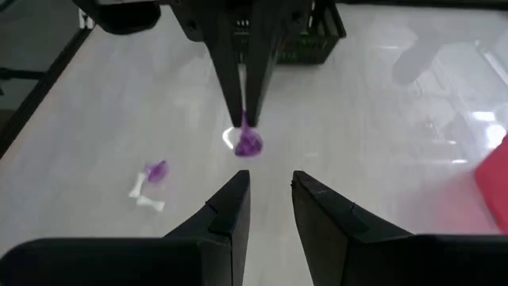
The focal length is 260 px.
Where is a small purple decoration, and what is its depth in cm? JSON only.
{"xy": [155, 170], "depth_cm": 25.1}
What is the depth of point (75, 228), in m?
0.22
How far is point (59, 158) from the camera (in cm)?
25.7
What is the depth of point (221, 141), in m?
0.28
